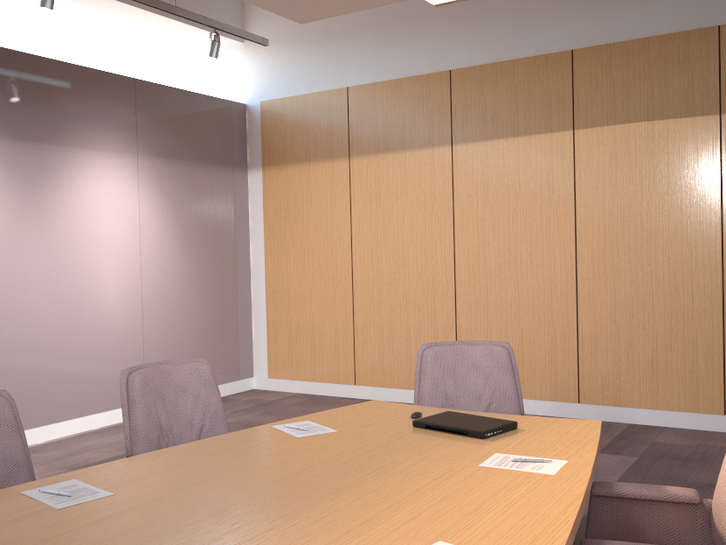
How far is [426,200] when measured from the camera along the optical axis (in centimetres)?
715

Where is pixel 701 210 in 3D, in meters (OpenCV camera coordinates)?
(2.56, -0.47, 5.98)

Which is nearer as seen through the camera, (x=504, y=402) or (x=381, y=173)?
(x=504, y=402)

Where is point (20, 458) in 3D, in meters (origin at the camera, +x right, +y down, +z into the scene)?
(-1.22, 0.66, 2.71)

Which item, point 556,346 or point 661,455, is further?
point 556,346

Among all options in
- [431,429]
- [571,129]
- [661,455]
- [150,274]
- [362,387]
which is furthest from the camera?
[362,387]

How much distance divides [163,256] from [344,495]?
17.7ft

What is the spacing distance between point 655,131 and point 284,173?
3594 millimetres

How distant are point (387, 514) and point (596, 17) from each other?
5433 millimetres

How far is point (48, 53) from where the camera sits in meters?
6.47

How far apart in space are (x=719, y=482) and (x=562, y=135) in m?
4.48

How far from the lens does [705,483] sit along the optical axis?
4.68m

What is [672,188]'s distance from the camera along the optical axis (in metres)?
6.08

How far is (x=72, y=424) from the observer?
20.5ft

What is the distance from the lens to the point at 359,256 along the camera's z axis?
753 centimetres

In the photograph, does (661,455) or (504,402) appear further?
(661,455)

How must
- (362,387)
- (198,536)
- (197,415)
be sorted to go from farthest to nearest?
(362,387) > (197,415) > (198,536)

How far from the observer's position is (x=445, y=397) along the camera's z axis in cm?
384

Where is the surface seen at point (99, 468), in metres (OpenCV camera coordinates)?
(-0.84, 0.62, 2.43)

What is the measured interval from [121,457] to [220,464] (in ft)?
11.1

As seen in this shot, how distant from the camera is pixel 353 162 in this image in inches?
297

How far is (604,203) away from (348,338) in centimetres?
274

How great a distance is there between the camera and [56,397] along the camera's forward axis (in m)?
6.11
